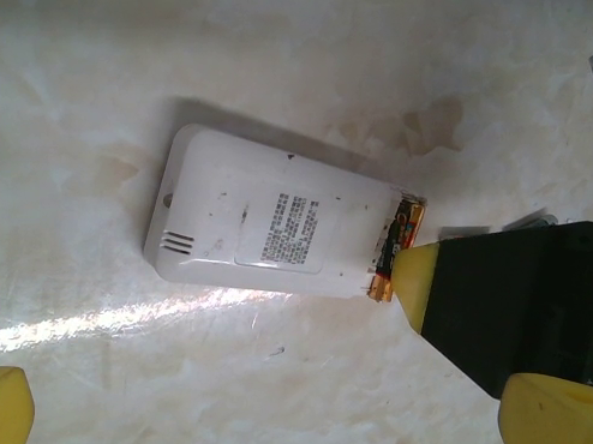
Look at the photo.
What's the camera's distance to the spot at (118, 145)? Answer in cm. It's 15.0 cm away.
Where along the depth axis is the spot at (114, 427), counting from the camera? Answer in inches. The depth is 7.0 in.
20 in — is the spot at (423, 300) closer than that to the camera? Yes.
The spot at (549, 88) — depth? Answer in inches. The depth is 10.7 in.
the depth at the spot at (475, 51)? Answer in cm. Roughly 23.0 cm.
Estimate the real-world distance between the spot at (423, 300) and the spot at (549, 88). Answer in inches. It comes to 6.6 in.
